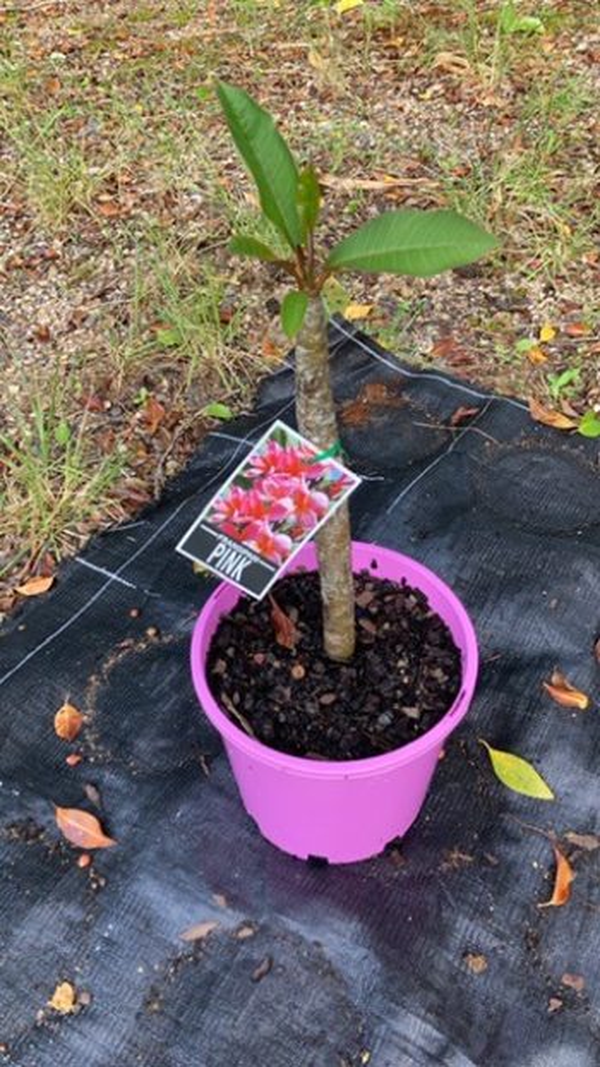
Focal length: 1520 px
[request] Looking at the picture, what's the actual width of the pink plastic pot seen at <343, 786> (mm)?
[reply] 190 mm
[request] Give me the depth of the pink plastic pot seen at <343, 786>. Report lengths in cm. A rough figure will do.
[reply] 111 cm
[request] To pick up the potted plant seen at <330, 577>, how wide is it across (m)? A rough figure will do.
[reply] 0.17 m
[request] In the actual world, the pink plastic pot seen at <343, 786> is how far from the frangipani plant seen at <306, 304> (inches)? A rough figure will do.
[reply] 15 in
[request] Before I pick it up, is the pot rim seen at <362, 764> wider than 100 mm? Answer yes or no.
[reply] yes
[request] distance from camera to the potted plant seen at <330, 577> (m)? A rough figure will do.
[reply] 1.10 m
